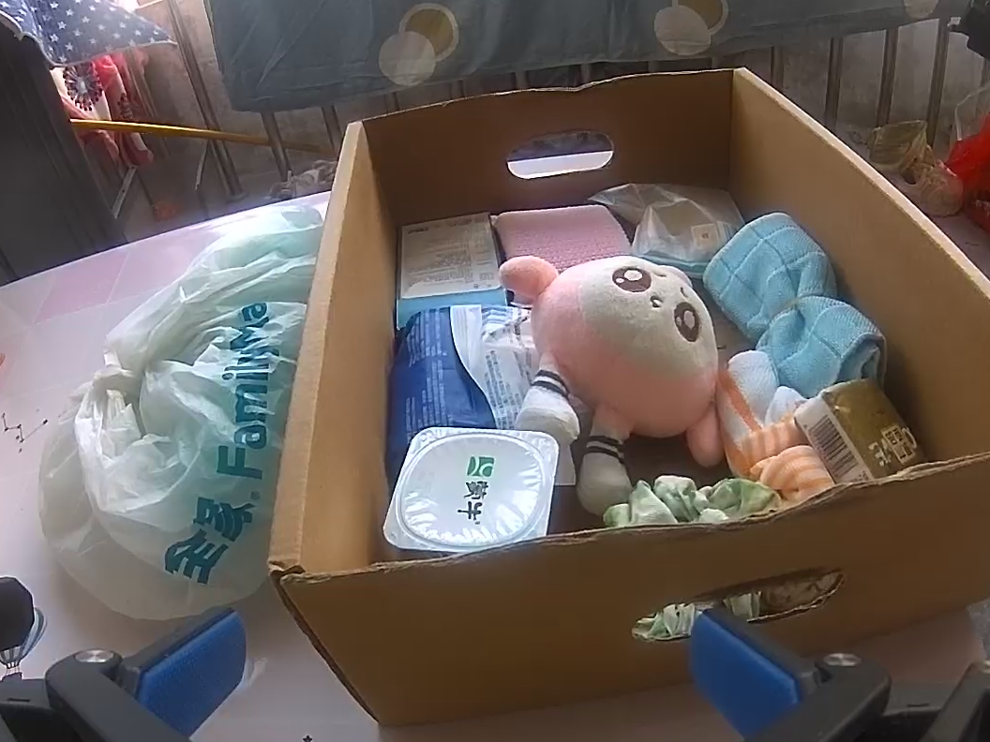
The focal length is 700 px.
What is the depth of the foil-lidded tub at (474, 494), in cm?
27.2
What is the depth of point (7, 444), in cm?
48.2
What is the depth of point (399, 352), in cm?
37.6
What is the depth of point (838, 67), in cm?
125.0
